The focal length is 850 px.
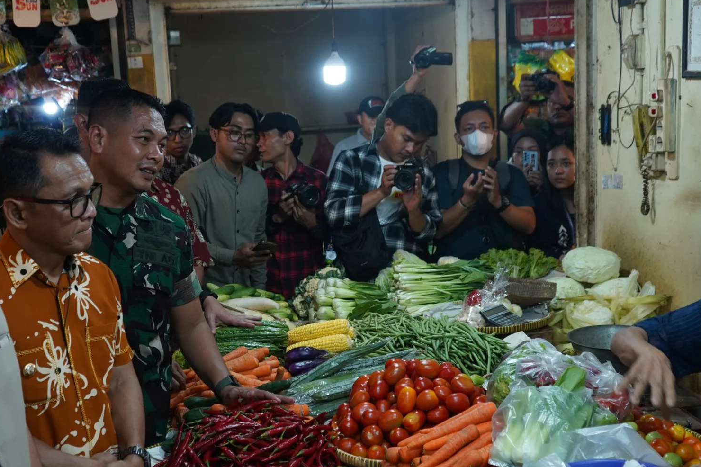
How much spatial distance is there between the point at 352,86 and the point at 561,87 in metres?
5.75

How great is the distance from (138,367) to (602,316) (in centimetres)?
296

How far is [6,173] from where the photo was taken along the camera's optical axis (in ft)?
8.79

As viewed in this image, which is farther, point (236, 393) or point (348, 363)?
point (348, 363)

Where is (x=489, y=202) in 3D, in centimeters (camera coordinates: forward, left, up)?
(632, -102, 22)

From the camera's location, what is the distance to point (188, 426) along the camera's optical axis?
11.6 ft

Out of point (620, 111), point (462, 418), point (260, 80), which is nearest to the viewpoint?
point (462, 418)

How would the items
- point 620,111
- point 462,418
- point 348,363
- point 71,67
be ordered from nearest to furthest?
point 462,418, point 348,363, point 620,111, point 71,67

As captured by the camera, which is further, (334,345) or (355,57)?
(355,57)

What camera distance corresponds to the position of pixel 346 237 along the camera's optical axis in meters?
6.24

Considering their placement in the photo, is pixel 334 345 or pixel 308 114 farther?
pixel 308 114

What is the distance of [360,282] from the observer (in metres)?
6.11

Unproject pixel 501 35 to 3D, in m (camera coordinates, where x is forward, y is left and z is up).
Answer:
(8.58, -1.48, 1.93)

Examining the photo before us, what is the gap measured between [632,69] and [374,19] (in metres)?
7.84

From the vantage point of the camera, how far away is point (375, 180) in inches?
247

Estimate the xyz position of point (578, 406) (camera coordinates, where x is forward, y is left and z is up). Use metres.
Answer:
(3.07, -0.82, -0.62)

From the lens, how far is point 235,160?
252 inches

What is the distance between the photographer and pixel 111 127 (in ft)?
11.5

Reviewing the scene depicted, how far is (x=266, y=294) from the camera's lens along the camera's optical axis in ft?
21.0

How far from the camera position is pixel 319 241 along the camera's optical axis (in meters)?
6.84

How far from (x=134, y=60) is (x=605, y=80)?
13.7 feet

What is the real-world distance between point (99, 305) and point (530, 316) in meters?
3.14

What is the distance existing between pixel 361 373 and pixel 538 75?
4675 mm
